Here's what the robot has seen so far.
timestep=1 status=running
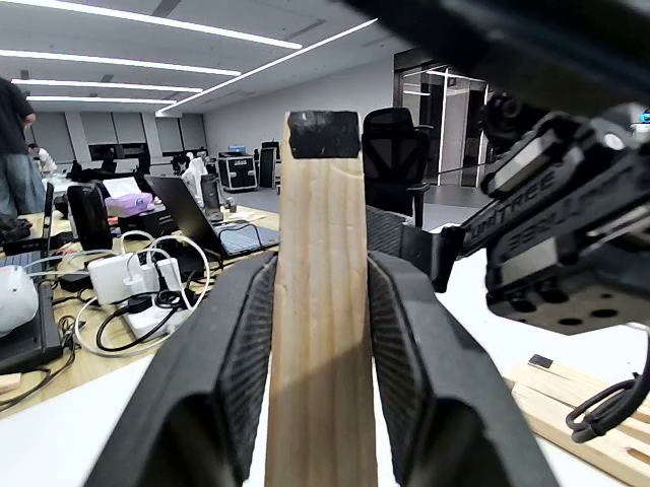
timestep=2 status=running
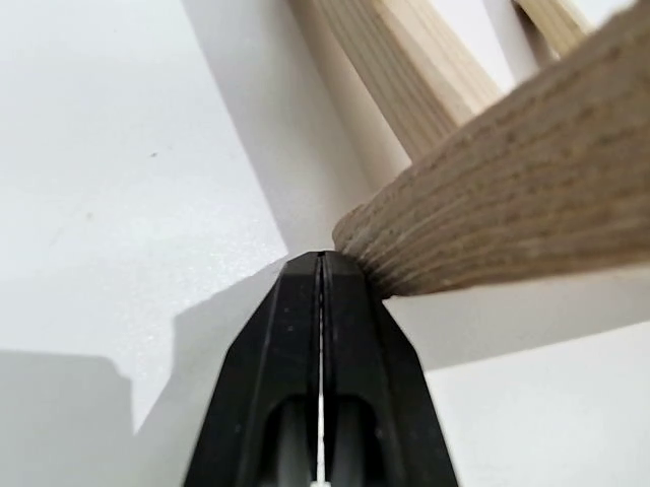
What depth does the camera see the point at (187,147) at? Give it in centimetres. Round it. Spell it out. eleven centimetres
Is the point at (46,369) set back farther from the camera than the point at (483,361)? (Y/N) N
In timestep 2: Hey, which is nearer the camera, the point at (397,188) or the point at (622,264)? the point at (622,264)
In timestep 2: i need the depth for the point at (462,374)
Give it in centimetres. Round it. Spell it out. eleven centimetres
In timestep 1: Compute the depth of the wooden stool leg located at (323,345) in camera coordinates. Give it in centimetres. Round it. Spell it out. nine centimetres
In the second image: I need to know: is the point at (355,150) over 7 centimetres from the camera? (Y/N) Y
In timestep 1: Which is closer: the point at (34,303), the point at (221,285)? the point at (221,285)
